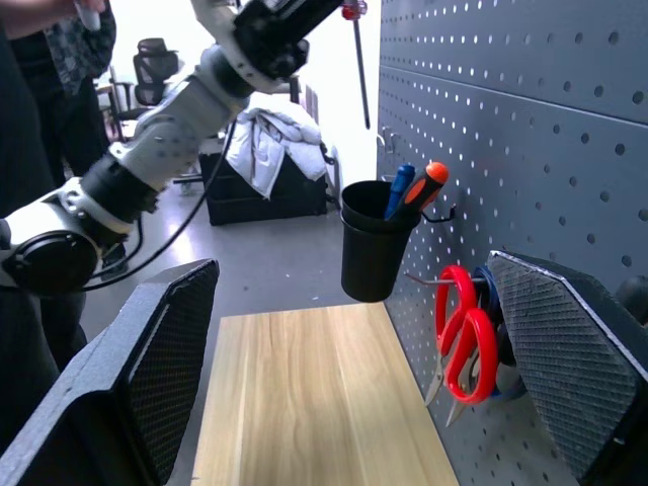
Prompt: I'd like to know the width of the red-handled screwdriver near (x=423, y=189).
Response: 2.3cm

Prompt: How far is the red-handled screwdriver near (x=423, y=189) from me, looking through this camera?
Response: 36.2cm

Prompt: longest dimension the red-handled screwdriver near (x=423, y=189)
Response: 6.4cm

